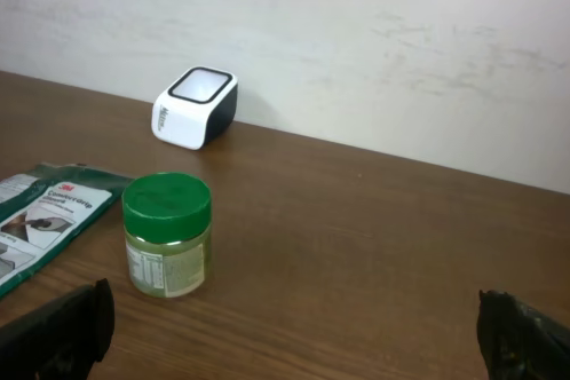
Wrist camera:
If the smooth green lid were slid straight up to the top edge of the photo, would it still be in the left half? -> Yes.
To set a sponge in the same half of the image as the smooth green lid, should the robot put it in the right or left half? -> Left.
